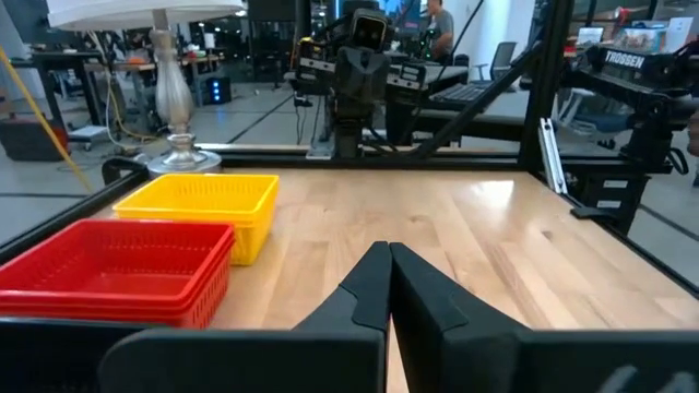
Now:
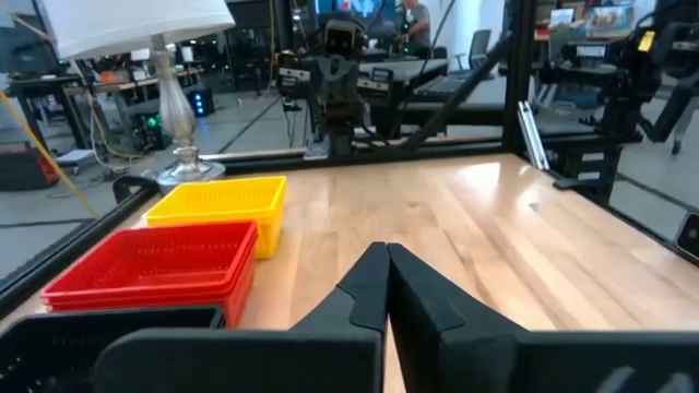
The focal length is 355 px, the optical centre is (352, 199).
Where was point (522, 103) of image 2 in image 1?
[544, 119]
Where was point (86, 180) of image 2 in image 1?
[97, 157]
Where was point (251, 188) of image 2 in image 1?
[241, 185]
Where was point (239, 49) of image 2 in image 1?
[262, 41]
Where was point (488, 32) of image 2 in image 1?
[513, 44]
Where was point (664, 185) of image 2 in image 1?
[682, 217]
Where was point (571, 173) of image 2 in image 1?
[590, 200]
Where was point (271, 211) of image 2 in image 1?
[255, 213]
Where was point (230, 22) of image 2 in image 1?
[239, 5]
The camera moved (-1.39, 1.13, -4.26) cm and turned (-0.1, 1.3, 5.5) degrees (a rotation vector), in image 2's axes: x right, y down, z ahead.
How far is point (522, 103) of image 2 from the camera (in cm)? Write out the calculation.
Match in image 1: (544, 119)
Lens distortion: small
With the camera's turn undone = (544, 119) rotated by (0.1, -1.3, -5.5) degrees = (525, 102)
Parallax in x = 525 - 522 = 3 px, too small to triangulate
Depth ~ 70.1 cm
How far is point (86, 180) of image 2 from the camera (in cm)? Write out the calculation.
Match in image 1: (97, 157)
Lens distortion: small
With the camera's turn undone = (97, 157) rotated by (0.1, -1.3, -5.5) degrees = (82, 181)
Parallax in x = 82 - 86 = -4 px, too small to triangulate
Depth ~ 364.4 cm
